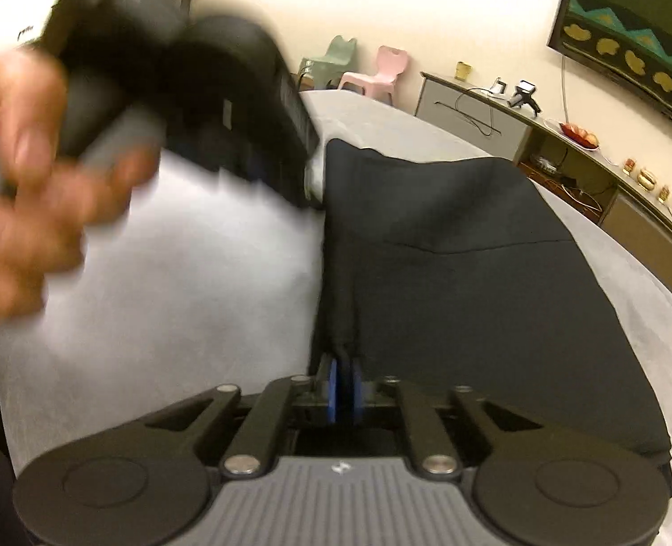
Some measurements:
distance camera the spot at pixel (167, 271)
204 mm
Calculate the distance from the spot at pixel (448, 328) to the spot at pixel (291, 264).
113 mm
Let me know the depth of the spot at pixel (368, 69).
2094 mm
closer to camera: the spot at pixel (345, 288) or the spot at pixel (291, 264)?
the spot at pixel (345, 288)
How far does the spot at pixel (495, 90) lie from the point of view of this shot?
1398 mm
